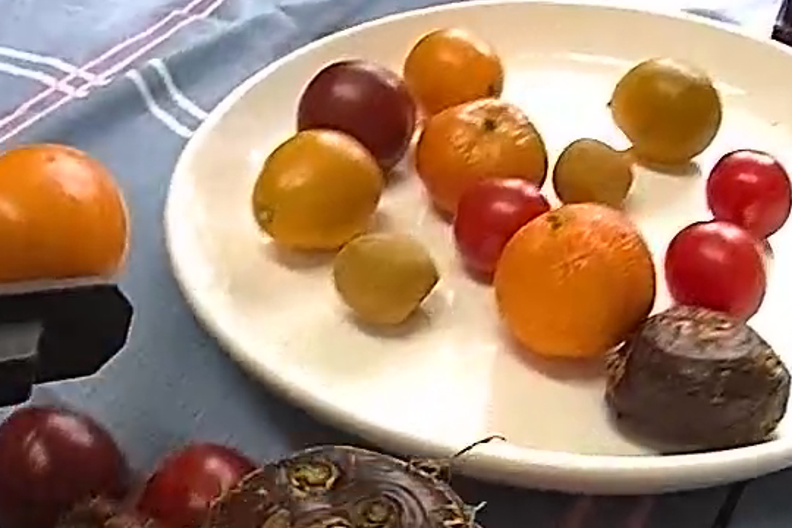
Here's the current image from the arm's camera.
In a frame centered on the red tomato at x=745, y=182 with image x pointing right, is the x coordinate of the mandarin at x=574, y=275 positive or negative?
negative

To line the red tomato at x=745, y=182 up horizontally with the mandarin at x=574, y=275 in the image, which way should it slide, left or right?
left

